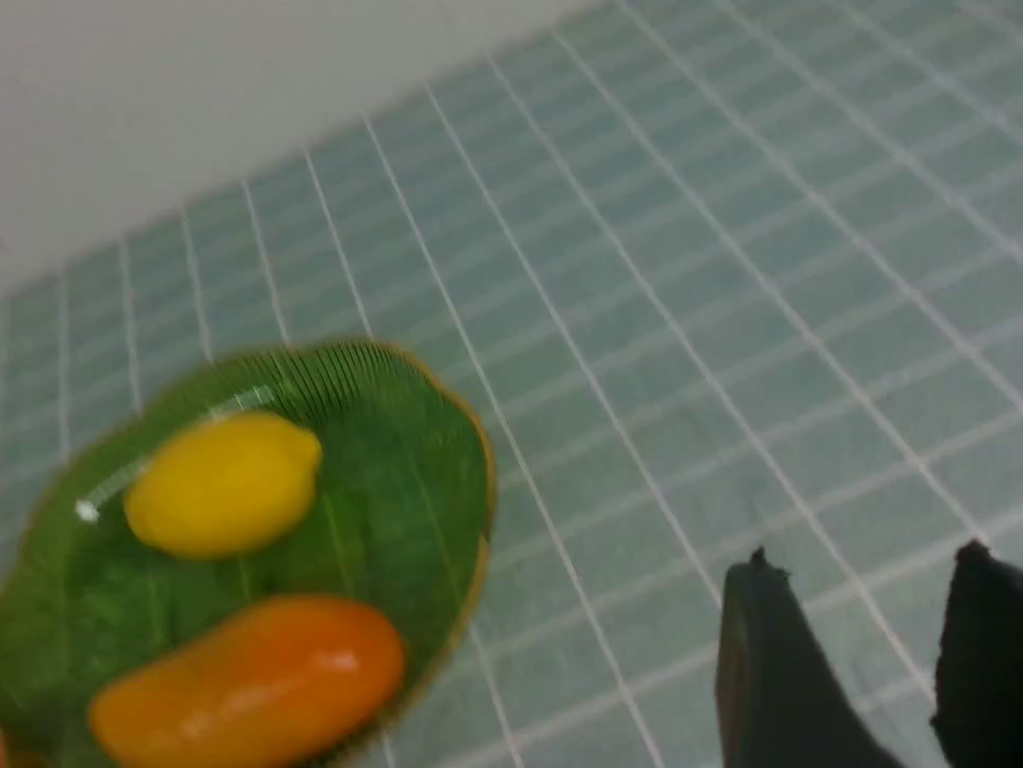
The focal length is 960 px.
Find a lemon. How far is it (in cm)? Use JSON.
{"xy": [223, 492], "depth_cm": 43.8}
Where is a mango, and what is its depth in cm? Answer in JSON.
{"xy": [270, 689], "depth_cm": 36.4}
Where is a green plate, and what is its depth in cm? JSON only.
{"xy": [104, 604], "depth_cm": 48.1}
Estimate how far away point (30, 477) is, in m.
0.57
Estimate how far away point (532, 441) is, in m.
0.46
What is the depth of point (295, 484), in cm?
45.2
